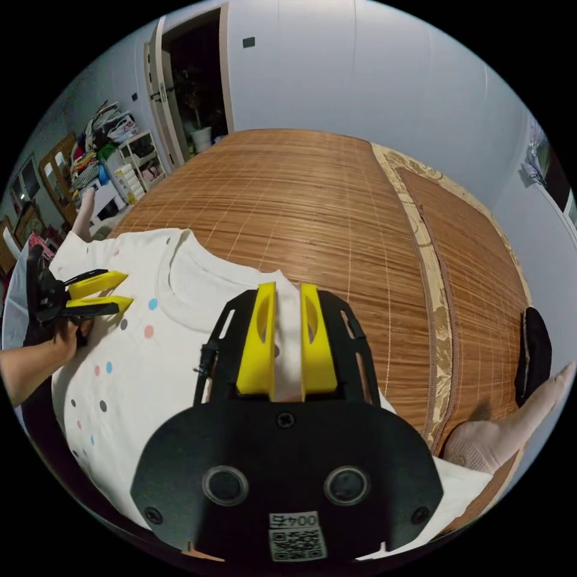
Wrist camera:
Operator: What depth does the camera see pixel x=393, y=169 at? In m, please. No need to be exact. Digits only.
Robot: 0.54
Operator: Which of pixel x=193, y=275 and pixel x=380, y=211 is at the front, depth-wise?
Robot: pixel x=193, y=275
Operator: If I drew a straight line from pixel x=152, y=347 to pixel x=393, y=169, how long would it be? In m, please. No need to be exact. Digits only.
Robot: 0.99
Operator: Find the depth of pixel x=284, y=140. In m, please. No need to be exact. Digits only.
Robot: 0.66
